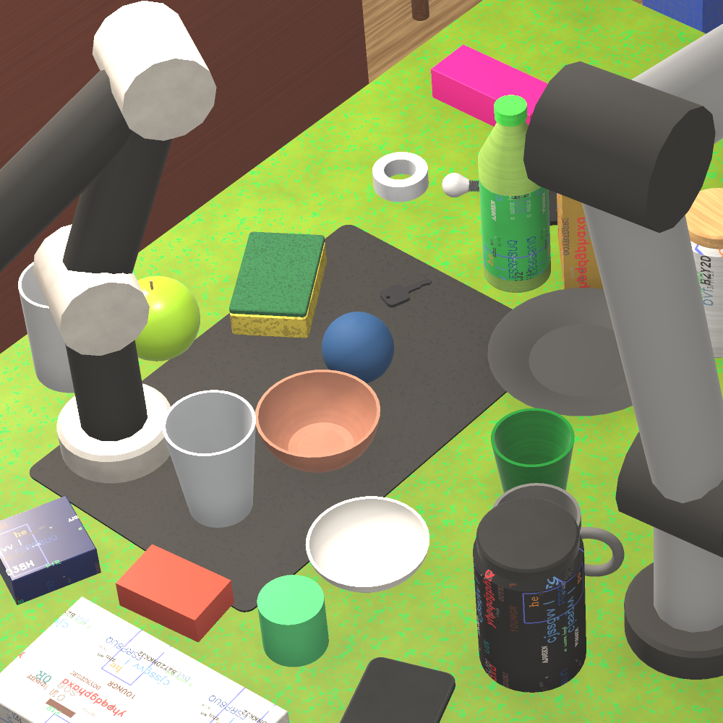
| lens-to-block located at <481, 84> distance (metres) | 2.88 |
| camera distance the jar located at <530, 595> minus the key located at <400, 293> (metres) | -0.45 |
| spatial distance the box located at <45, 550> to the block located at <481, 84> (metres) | 0.73 |
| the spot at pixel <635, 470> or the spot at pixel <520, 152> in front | spot at pixel <635, 470> |
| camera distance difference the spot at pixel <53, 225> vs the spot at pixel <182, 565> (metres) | 0.70 |
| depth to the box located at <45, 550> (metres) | 2.45 |
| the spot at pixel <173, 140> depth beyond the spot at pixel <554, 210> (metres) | 0.45 |
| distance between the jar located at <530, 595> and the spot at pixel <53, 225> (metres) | 1.05 |
